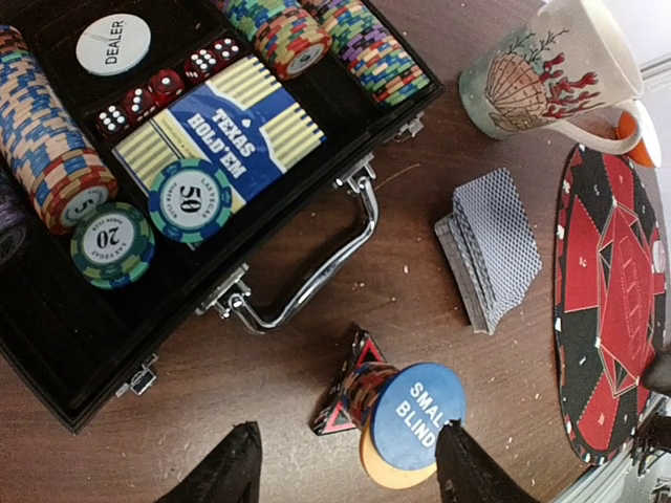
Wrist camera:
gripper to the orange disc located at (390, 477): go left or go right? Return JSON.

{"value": "right"}

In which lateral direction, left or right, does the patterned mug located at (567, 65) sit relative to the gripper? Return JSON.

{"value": "right"}

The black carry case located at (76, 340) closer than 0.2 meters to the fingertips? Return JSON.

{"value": true}

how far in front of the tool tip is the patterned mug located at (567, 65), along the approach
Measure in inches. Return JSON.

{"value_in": 6}

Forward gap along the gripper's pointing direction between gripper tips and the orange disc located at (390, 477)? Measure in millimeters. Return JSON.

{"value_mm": 17}

